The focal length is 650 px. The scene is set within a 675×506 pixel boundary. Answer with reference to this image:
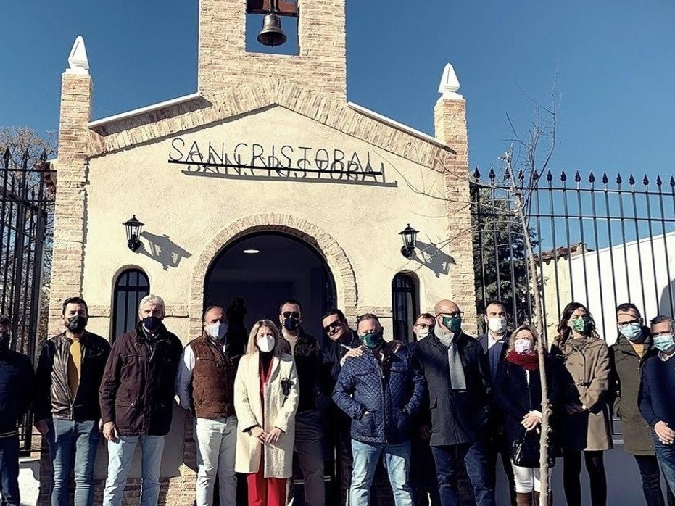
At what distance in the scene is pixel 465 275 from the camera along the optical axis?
8234 millimetres

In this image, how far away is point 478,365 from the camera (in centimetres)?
590

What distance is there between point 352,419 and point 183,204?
11.2 feet

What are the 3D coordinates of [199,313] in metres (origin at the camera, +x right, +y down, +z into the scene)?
(-1.58, 0.69, 7.40)

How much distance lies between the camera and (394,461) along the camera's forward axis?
568cm

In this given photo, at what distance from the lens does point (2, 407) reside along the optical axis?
5.57 meters

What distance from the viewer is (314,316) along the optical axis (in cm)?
1287

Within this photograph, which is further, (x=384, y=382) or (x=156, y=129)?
(x=156, y=129)

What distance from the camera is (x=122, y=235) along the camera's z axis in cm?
744

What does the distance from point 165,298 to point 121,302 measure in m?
0.61

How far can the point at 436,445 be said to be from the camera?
5663mm

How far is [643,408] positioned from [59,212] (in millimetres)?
6217

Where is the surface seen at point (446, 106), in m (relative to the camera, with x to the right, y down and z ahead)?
(1.44, -1.94, 8.72)

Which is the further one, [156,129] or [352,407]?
[156,129]

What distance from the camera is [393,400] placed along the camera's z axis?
5608 mm

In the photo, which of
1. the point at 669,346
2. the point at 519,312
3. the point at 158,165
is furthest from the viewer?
the point at 519,312

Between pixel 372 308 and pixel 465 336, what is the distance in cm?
200

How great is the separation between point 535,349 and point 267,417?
243 centimetres

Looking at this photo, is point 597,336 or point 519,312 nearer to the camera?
point 597,336

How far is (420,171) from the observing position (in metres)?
8.46

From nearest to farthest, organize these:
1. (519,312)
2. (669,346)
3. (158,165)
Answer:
(669,346)
(158,165)
(519,312)

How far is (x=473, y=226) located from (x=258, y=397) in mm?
4053

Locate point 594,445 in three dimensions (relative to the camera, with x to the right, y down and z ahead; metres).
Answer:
(2.34, 1.75, 6.03)
